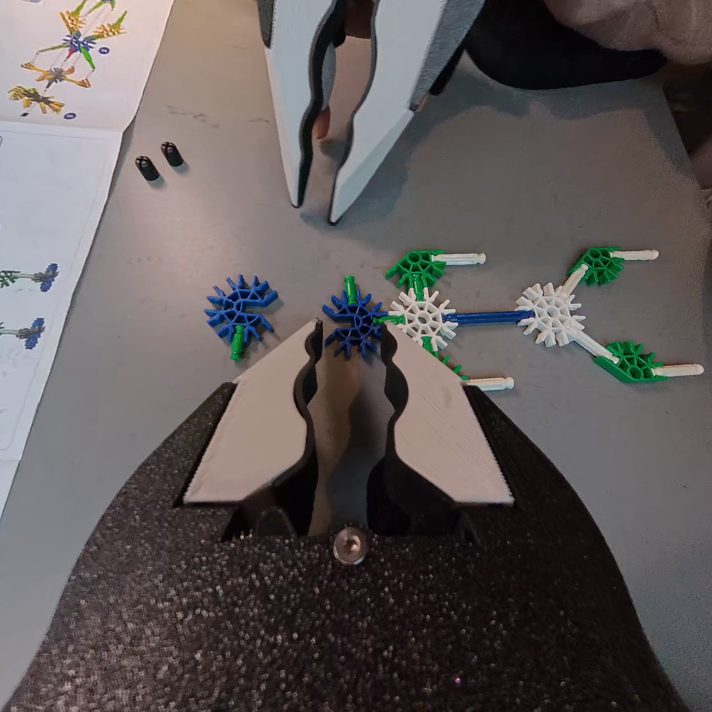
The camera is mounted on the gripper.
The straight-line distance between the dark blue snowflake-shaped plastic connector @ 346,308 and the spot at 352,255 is 38 mm.
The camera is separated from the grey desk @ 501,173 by 204 mm.
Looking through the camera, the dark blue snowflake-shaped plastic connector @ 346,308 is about 160 mm away.
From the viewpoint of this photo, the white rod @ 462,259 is 176 mm away.
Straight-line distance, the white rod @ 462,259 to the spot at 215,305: 142 mm.
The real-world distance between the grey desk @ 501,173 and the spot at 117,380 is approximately 261 mm.
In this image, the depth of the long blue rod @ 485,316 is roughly 167 mm.
